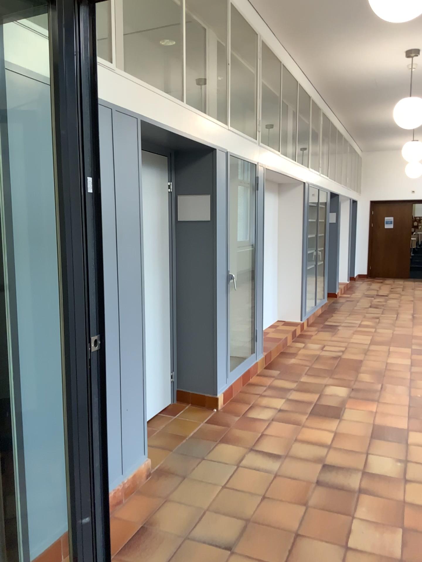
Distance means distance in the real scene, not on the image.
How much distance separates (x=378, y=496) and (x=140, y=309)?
5.66 ft

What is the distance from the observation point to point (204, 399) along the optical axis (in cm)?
402

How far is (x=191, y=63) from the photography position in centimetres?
332

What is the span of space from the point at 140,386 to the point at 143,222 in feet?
4.54

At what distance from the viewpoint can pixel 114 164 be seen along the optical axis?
8.14 ft

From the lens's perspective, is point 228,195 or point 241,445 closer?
point 241,445

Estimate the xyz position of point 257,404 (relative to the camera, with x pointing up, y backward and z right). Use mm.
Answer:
(-1114, -4023, 405)

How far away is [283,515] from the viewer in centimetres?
249

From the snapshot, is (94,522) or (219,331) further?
(219,331)

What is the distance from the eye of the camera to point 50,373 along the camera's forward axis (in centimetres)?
208

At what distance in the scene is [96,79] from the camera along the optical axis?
2.34 meters

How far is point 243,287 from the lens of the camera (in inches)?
191

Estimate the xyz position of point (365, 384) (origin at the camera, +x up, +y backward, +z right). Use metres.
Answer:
(-1.06, -4.51, 1.49)

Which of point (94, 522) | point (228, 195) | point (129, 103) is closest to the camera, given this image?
point (94, 522)

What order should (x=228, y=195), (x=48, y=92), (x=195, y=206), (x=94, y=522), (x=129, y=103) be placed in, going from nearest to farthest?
1. (x=94, y=522)
2. (x=48, y=92)
3. (x=129, y=103)
4. (x=195, y=206)
5. (x=228, y=195)

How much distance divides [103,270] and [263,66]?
3.31 meters

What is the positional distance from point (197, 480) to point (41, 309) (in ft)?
4.86

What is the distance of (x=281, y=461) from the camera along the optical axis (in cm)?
306

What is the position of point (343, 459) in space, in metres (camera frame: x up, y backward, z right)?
(-1.21, -3.08, 0.87)

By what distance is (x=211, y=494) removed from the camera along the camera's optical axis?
269 cm

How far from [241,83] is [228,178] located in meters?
0.89

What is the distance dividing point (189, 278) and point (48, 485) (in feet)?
6.97

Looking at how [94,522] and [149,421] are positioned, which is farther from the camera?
[149,421]
